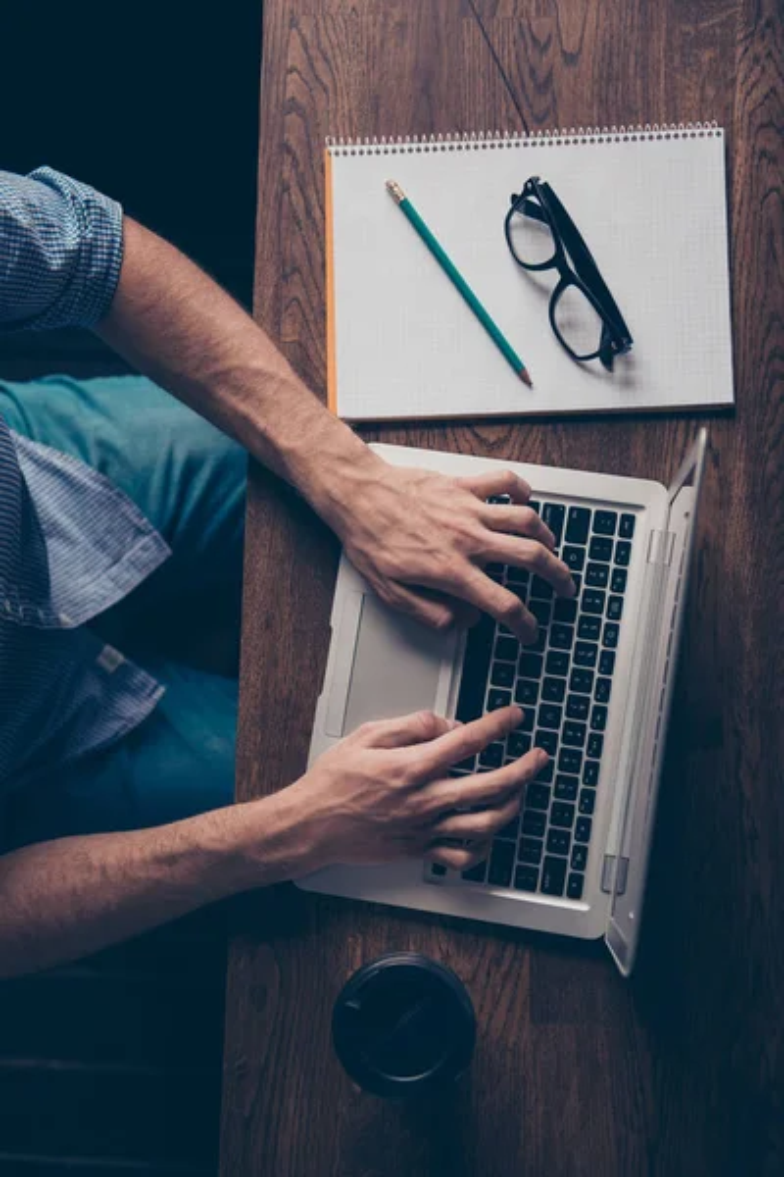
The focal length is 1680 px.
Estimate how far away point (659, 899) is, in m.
1.20
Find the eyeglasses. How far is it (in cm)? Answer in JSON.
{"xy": [575, 269], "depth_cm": 120.9}
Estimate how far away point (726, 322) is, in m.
1.21
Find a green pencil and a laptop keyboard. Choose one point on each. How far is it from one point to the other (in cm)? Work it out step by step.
Green pencil: at (457, 281), depth ≈ 121.7 cm
Laptop keyboard: at (551, 699), depth ≈ 119.4 cm
Difference across the image ≈ 30.9 cm
Depth difference = 121.7 − 119.4 = 2.3 cm
Straight-line distance = √(difference across the image² + depth difference²) = √(30.9² + 2.3²) = 31.0 cm
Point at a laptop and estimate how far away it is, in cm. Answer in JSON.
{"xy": [557, 701], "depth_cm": 119.4}
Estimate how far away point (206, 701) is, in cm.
137.9
